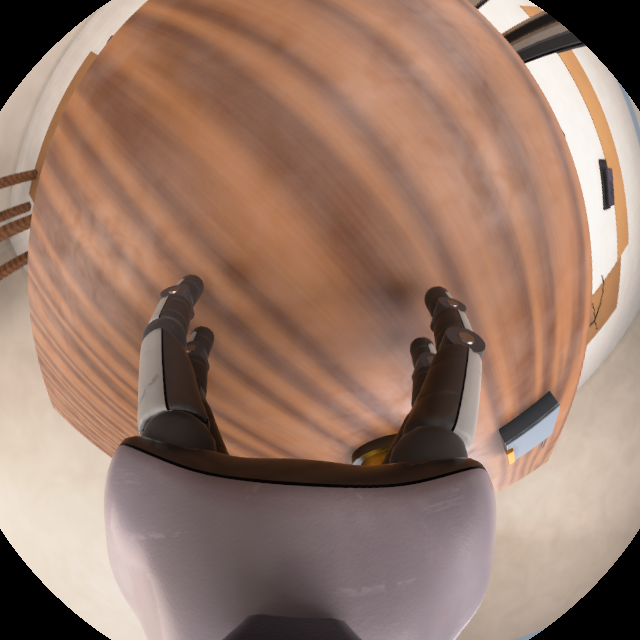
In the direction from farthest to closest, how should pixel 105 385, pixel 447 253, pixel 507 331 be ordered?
pixel 105 385
pixel 507 331
pixel 447 253

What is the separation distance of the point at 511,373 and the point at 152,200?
0.373 m

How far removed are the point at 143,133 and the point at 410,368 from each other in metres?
0.279

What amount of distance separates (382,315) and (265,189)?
0.113 metres

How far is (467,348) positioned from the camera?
0.068 m

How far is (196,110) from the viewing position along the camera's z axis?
0.085 m

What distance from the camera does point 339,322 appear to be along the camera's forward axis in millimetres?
162

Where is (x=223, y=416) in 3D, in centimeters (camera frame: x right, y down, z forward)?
(-10.7, 10.7, 22.5)

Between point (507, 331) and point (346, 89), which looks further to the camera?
point (507, 331)

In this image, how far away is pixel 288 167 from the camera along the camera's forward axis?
0.110 metres

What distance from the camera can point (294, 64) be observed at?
7.3cm

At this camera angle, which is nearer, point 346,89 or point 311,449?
point 346,89

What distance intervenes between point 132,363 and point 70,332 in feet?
0.417

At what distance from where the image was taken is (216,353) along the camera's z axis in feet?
0.585

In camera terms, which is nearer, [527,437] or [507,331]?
[507,331]

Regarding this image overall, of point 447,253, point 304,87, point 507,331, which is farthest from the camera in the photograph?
point 507,331

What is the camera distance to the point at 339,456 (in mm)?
268

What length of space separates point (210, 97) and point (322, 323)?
174 mm

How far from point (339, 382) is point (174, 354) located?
0.499ft

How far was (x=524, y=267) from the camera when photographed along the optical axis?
5.26 inches

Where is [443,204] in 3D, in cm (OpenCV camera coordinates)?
(7.7, -7.2, 11.7)

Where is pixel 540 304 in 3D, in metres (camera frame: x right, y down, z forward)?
(0.213, -0.015, 0.150)

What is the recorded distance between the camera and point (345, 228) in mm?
128
